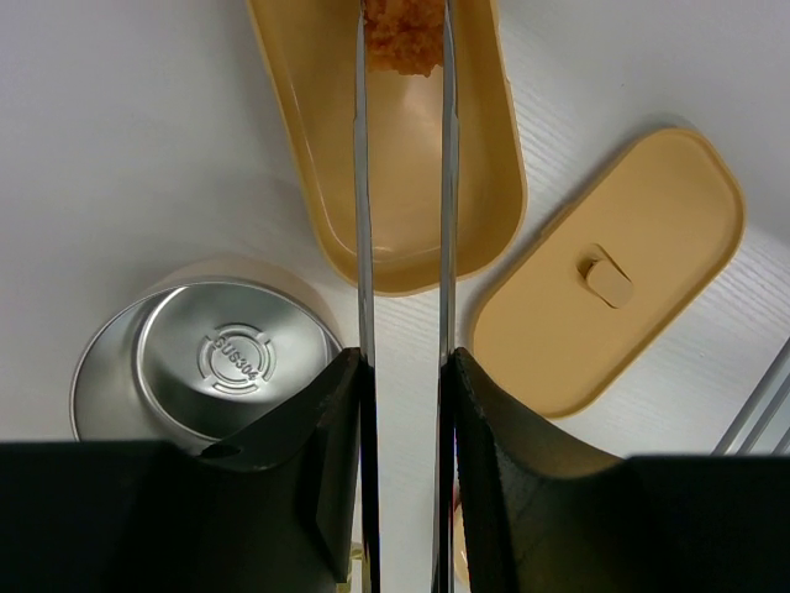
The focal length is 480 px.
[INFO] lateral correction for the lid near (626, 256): 5 in right
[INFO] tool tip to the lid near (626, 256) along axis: 5 in
